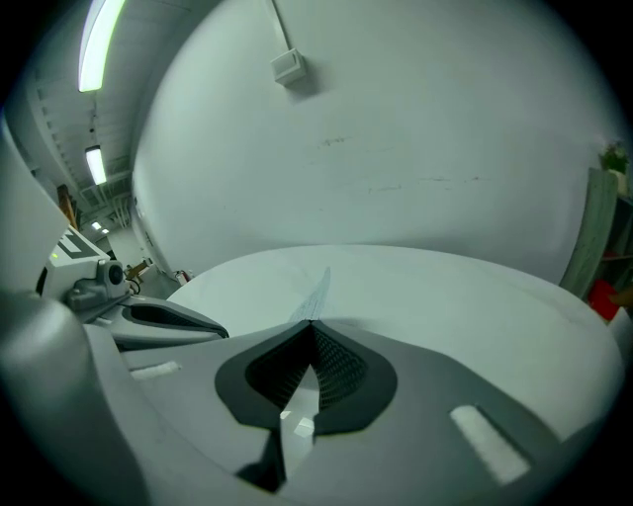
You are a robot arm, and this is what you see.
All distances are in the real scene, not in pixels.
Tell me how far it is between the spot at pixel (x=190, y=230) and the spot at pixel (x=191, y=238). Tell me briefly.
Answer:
Straight line: 8.7 centimetres.
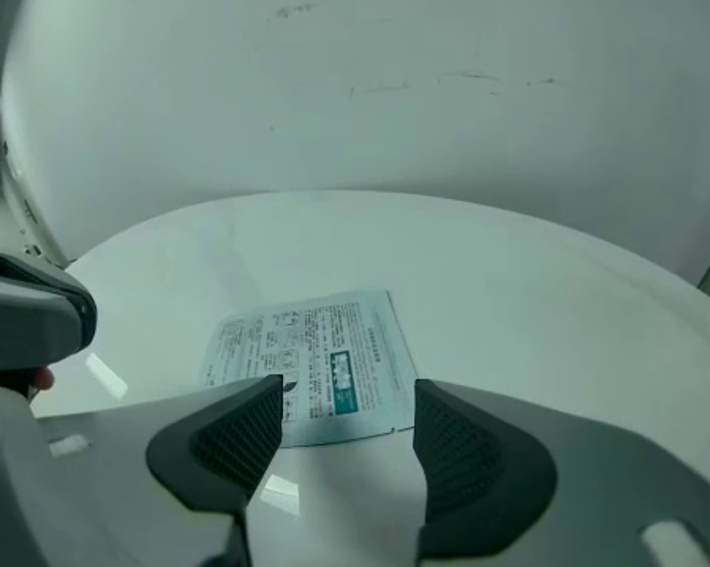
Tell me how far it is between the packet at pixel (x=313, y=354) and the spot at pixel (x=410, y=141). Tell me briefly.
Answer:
Straight line: 33.4 centimetres.
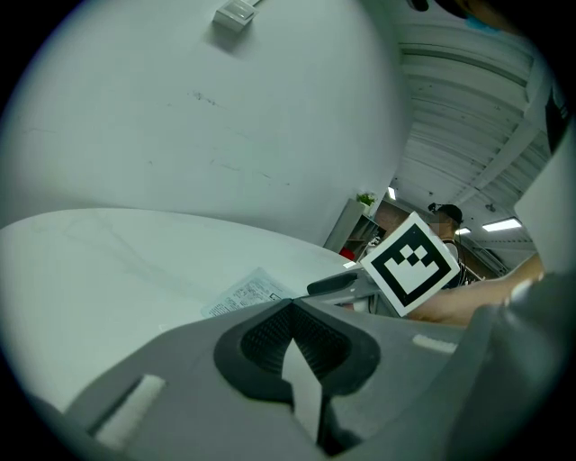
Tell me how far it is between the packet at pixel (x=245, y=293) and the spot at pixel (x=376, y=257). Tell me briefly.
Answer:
Straight line: 19.8 centimetres.
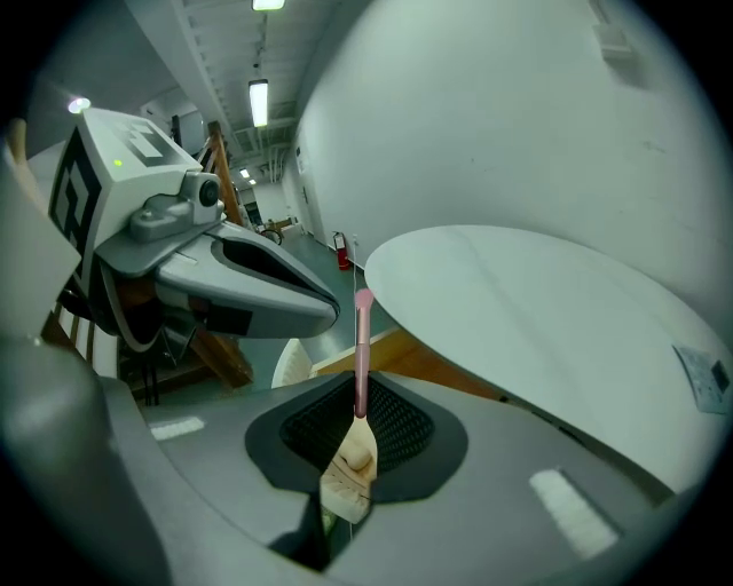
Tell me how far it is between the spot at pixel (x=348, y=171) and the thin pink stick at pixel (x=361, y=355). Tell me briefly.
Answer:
Straight line: 158.6 centimetres.
